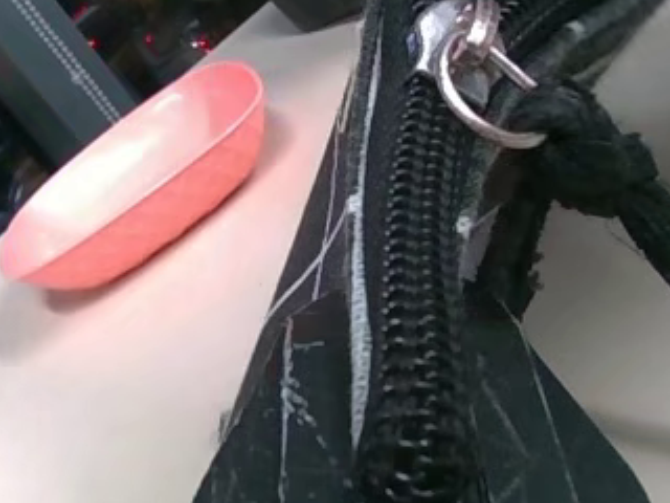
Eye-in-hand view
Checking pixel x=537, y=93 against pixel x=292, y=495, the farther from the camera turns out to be pixel x=537, y=93.
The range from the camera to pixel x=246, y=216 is 0.353 m.
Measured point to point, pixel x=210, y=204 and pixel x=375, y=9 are 0.276 m apart.
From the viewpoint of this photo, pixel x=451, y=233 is 0.074 m away.
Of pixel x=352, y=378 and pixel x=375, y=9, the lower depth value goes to pixel x=352, y=378.
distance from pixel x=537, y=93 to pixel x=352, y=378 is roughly 0.036 m
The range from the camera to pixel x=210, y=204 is 0.369 m.
